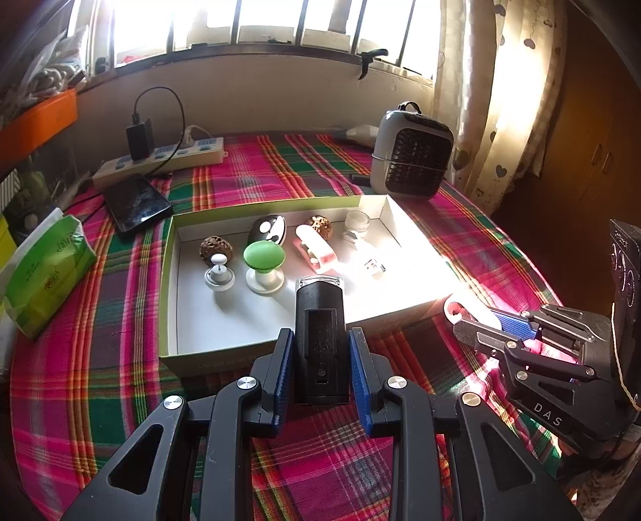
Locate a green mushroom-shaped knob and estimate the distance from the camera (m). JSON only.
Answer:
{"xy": [265, 267], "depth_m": 0.184}

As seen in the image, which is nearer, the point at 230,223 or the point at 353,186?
the point at 230,223

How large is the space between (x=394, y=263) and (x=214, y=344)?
0.189 meters

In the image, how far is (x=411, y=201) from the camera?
351 millimetres

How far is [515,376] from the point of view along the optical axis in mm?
94

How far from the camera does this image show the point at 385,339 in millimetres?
192

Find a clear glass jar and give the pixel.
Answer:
[357, 225]

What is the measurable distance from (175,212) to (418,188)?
0.335 meters

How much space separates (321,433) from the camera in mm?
137

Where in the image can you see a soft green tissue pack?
[48,269]

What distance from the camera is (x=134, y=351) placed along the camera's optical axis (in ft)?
0.483

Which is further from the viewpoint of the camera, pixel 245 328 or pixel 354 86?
pixel 354 86

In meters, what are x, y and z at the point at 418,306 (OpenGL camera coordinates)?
(0.076, -0.026, -0.178)

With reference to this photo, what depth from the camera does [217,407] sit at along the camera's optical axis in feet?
0.210

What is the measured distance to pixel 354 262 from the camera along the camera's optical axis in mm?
243

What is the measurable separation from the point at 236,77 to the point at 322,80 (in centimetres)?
19.5

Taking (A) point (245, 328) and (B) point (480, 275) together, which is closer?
(A) point (245, 328)

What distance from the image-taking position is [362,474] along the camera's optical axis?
0.119 meters

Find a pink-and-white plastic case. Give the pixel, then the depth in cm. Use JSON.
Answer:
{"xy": [317, 249], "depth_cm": 21.6}

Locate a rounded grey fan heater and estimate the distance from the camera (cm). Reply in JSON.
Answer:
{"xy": [413, 150], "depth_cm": 28.8}

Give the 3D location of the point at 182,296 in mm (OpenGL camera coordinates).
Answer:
(-117, -21, -186)

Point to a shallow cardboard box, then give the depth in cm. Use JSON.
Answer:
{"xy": [170, 281], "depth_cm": 17.4}

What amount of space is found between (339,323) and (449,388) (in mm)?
131
